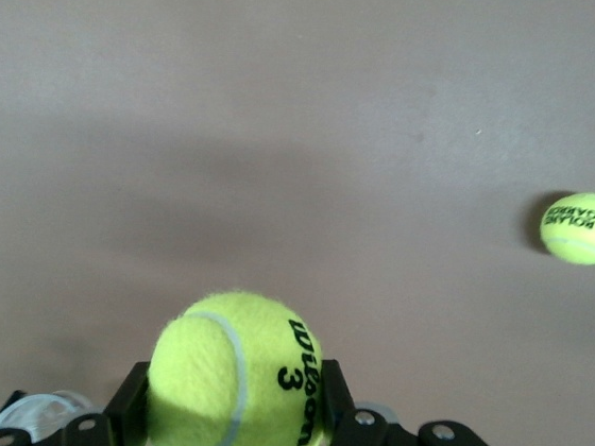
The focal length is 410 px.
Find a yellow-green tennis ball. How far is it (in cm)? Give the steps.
Position in the image: (572, 223)
Opposite edges: (571, 195), (571, 262)
Size in pixels = 262 - 195 = 67 px
Physical size ≈ 6.3 cm
Depth = focal length × physical size / size in pixels = 410 × 6.3 / 67 = 38.6 cm
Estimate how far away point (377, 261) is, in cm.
46.6
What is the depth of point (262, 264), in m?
0.492
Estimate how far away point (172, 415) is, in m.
0.123
